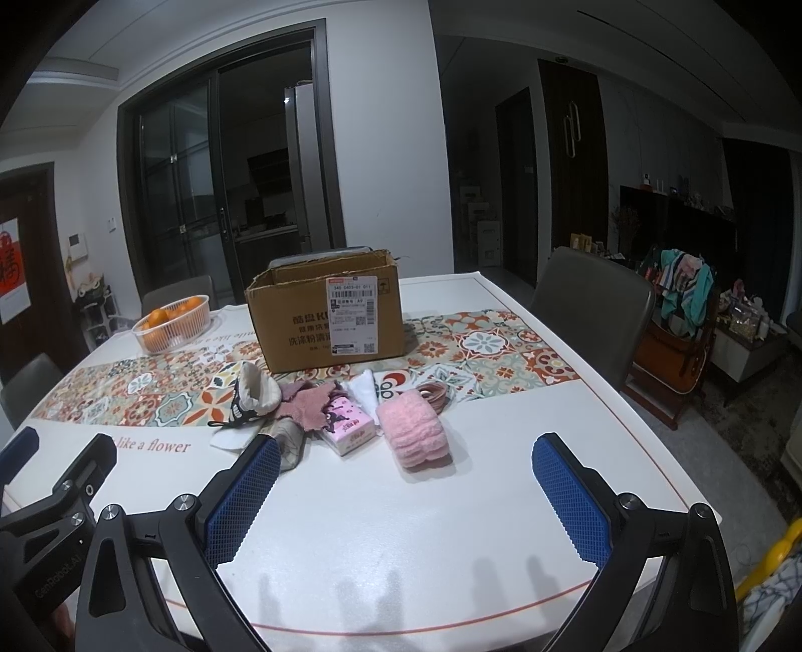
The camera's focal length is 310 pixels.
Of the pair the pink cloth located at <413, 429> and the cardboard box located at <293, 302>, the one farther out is the cardboard box.
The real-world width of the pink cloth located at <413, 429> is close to 5.1 cm.
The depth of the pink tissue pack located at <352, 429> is 32.0 cm.
